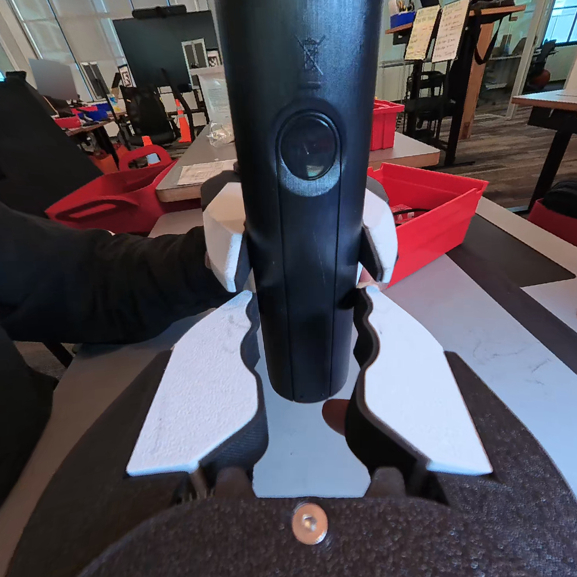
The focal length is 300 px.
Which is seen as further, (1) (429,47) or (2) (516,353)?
(1) (429,47)

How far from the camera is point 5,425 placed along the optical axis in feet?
0.943

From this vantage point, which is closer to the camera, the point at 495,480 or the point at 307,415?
the point at 495,480

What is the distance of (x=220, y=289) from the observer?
1.118 feet

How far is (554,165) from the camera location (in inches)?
77.73

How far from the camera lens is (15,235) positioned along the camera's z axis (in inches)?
13.48

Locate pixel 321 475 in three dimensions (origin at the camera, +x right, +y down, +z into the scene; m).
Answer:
(0.028, 0.157, 0.236)

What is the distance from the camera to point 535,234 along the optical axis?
50.6 cm

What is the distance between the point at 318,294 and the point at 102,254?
34.2 centimetres

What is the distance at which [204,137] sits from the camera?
1.448m

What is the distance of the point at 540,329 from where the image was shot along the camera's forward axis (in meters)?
0.329

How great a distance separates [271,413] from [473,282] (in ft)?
1.115

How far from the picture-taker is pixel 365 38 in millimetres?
84

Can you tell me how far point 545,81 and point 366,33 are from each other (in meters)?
6.879

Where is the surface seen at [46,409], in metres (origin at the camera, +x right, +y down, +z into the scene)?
(-0.256, 0.132, 0.330)

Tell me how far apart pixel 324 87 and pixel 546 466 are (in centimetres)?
10.5

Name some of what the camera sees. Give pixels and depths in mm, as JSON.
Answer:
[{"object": "red bin", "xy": [436, 226], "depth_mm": 421}, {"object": "grey table", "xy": [494, 361], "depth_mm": 303}]

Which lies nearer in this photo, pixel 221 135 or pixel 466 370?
pixel 466 370
